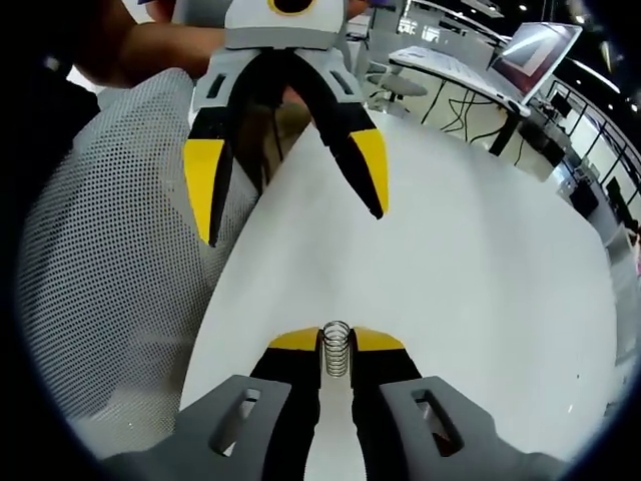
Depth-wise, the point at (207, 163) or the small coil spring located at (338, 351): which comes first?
point at (207, 163)
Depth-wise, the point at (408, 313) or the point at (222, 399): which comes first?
point at (222, 399)
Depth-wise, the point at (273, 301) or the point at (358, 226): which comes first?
point at (273, 301)
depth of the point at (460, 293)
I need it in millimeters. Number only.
184
